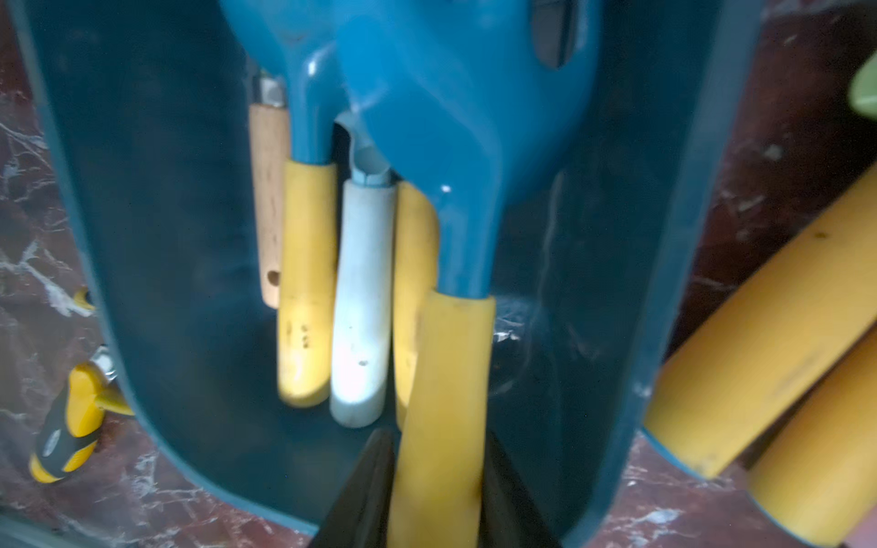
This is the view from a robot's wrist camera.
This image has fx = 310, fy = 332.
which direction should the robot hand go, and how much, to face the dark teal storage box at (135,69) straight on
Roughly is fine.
To face the dark teal storage box head-on, the hand should translate 4 inches to the left and 4 inches up.
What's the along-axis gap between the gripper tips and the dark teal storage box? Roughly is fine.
In the pointing direction, the distance still to close between the jaws and the dark teal storage box is 2 inches.
